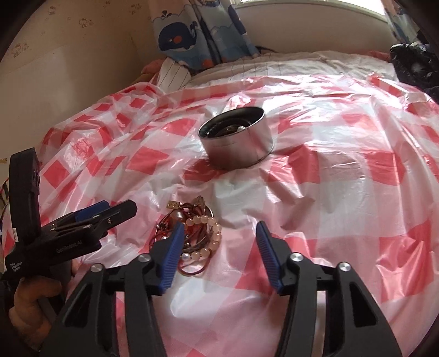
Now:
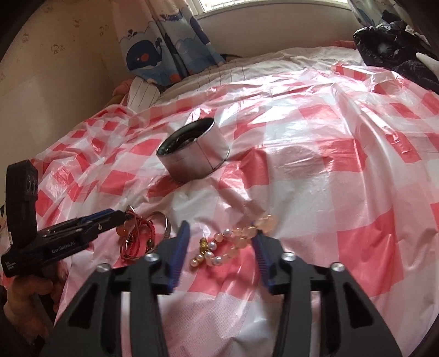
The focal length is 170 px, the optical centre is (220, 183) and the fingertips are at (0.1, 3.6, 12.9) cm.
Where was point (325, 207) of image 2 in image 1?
[370, 212]
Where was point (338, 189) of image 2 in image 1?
[381, 197]
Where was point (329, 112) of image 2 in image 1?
[370, 123]
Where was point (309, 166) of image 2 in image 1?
[356, 171]
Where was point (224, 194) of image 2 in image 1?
[274, 187]
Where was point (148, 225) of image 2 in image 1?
[183, 212]
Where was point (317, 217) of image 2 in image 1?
[364, 220]
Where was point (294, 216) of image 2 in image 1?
[343, 217]
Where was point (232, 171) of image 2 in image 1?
[280, 165]
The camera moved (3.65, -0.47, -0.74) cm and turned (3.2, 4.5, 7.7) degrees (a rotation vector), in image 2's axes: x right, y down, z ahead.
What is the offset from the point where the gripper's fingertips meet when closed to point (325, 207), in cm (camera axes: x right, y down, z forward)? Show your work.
In image 1: (370, 212)
Lens distortion: too large to triangulate
Depth by eye ~ 11.3 cm
Right of the camera ~ 8.1 cm
Down from the camera ~ 1.8 cm
From the fingertips = (right, down, depth) - fingertips = (8.1, 1.8, 11.3) - (0.1, 3.6, 12.9) = (8.0, -1.8, -1.6) cm
Between the fingers? no
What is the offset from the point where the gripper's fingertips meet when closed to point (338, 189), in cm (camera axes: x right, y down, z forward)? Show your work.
In image 1: (381, 197)
Lens distortion: too large to triangulate
Depth by eye ~ 11.6 cm
Right of the camera ~ 9.8 cm
Down from the camera ~ 0.5 cm
From the fingertips = (right, down, depth) - fingertips = (9.8, 0.5, 11.6) - (0.1, 3.6, 12.9) = (9.7, -3.1, -1.3) cm
Between the fingers? no
